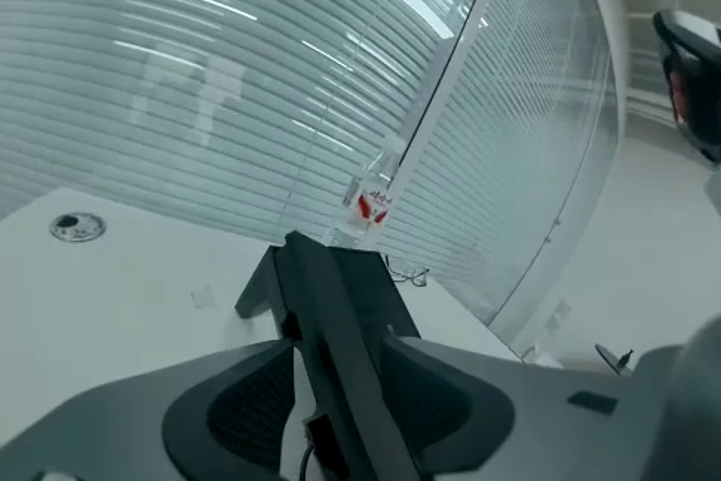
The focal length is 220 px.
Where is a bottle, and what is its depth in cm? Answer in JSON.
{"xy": [365, 205], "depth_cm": 28.2}
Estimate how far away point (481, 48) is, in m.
0.352
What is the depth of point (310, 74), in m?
0.299
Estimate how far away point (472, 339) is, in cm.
37.0
